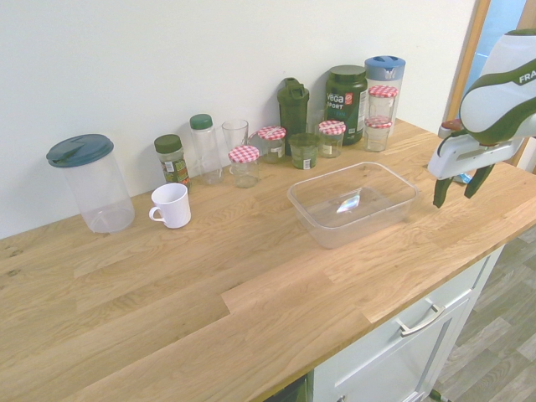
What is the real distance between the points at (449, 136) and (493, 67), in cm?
12.4
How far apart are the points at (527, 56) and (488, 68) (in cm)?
5.4
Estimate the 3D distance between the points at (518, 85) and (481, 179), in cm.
33.3
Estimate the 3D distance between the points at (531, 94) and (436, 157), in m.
0.22
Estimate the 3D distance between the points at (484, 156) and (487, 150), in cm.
1.2
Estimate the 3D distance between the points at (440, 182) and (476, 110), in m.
0.24
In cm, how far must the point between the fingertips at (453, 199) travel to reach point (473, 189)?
4.6
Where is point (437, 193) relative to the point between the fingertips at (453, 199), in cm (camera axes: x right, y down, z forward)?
-5.2, -1.4, -3.1
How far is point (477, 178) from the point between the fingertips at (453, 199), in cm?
6.4
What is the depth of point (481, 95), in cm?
46.2
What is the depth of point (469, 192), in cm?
73.7
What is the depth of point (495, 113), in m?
0.45
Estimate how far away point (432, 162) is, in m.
0.63
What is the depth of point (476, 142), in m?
0.60
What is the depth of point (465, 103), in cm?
48.9
